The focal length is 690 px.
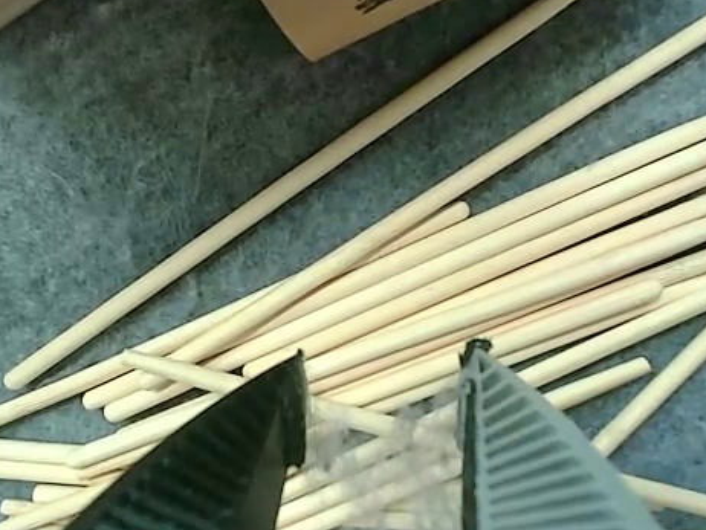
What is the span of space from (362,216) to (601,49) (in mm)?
72

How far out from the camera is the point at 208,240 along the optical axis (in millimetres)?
181

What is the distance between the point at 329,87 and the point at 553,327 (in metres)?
0.08

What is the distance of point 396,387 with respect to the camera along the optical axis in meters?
0.18

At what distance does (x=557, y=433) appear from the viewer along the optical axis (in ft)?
0.35

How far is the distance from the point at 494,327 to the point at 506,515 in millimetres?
93

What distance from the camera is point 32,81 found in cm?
18.1

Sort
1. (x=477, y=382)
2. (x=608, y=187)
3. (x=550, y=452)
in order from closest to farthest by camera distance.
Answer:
(x=550, y=452) → (x=477, y=382) → (x=608, y=187)

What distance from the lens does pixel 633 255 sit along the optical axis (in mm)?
174

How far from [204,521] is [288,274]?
10.1cm

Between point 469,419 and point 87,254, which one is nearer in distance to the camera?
point 469,419

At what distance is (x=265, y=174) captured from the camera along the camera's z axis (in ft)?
0.60

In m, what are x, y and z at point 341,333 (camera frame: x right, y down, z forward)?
(-0.003, 0.018, 0.180)

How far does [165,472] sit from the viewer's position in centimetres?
9.8

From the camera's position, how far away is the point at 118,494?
0.09 meters

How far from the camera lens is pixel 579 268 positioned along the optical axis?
6.89 inches

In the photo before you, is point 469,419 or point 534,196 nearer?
point 469,419

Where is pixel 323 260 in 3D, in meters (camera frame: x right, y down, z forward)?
(-0.008, -0.001, 0.178)

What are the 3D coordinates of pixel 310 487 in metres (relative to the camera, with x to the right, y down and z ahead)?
(-0.011, 0.060, 0.185)

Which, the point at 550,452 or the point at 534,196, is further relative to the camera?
the point at 534,196

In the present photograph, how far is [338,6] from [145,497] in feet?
0.31

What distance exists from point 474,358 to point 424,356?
1.96 inches

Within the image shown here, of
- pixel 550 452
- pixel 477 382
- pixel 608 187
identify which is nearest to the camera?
pixel 550 452
